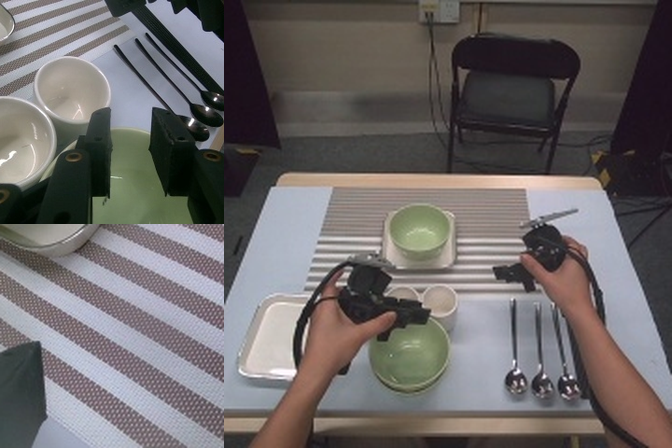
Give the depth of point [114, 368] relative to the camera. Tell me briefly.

The distance from the camera to point [114, 368] is 17.5 centimeters.

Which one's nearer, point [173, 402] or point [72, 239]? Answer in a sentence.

When point [173, 402] and point [72, 239] are compared by distance to the camera, the closer is point [173, 402].

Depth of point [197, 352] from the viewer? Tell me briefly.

The camera sees point [197, 352] at a depth of 16.8 centimeters.

